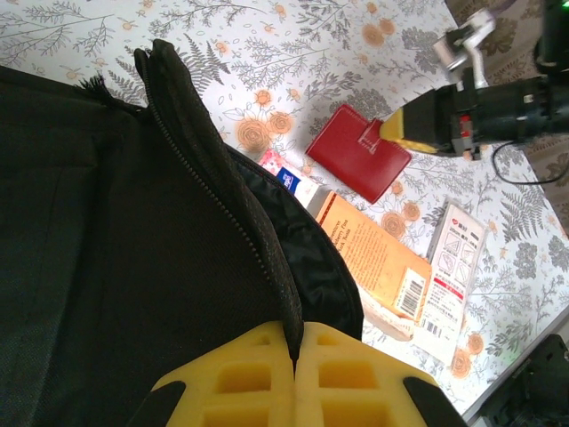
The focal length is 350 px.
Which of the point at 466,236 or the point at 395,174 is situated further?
the point at 466,236

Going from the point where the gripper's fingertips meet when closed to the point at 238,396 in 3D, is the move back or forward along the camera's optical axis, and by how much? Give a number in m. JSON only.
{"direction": "back", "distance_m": 0.033}

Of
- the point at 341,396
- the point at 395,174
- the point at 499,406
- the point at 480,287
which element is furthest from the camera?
the point at 480,287

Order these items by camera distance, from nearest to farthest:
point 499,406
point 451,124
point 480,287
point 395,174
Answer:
point 451,124
point 395,174
point 499,406
point 480,287

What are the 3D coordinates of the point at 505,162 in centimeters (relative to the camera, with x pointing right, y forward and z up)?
(37.7, 59.5, 9.0)

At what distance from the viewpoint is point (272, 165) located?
38.9 cm

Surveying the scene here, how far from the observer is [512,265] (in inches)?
21.28

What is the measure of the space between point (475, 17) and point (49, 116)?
43.0cm

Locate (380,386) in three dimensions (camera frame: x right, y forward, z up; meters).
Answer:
(0.017, 0.063, -0.032)

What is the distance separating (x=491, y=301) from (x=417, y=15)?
48.9cm

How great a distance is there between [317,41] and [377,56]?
10.4cm

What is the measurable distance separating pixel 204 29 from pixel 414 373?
0.466 metres

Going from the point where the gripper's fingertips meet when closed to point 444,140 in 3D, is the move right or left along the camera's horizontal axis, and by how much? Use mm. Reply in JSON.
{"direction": "right", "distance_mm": 156}

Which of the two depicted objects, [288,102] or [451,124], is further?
[288,102]

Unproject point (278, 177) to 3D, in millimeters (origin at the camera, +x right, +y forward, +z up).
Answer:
(-10, 387, 41)

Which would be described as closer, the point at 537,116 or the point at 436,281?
the point at 537,116

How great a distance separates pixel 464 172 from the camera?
21.58 inches

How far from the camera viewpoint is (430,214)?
50.0 centimetres

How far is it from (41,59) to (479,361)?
64.1cm

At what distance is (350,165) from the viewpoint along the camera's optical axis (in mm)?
413

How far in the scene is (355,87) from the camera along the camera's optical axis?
19.79 inches

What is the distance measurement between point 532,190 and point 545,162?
9.4 cm

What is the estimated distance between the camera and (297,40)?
1.584 ft

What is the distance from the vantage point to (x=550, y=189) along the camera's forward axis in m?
0.659

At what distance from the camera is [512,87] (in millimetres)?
316

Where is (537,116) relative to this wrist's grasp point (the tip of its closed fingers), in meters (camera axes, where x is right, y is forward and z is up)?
(0.222, 0.214, 0.122)

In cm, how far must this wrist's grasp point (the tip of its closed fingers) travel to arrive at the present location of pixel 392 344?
37.8
